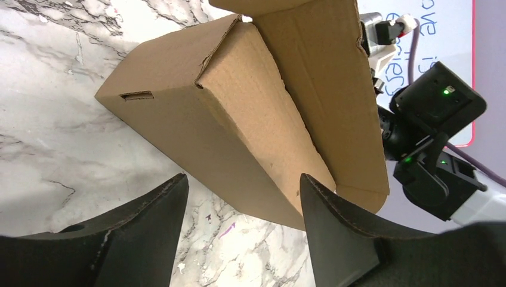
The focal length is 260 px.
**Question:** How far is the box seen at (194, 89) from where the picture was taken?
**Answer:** Its depth is about 0.103 metres.

